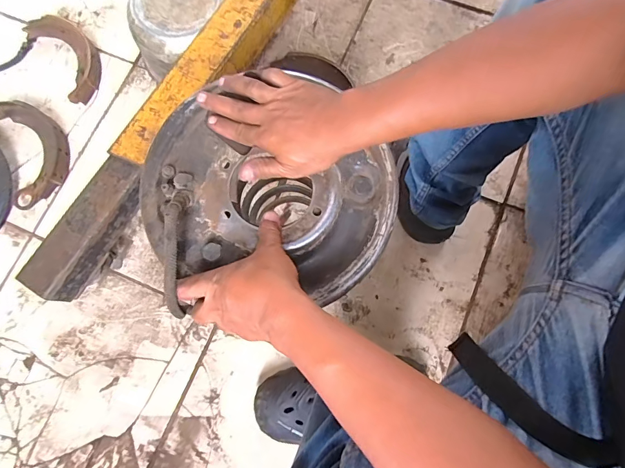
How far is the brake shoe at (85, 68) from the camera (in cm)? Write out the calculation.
Edge pixels: (32, 20), (88, 102)
True size across the line of sight ~ 20.8 cm
Apparent size = sqrt((88 - 32)**2 + (102 - 20)**2) = 99 px
Focal length ~ 380 px
Distance = focal length * true size / apparent size = 380 * 20.8 / 99 = 79.8 cm
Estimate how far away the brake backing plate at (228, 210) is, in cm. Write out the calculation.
Edge pixels: (139, 203), (397, 203)
True size across the line of sight ~ 27.3 cm
Apparent size = 397 - 139 = 258 px
Distance = focal length * true size / apparent size = 380 * 27.3 / 258 = 40.2 cm
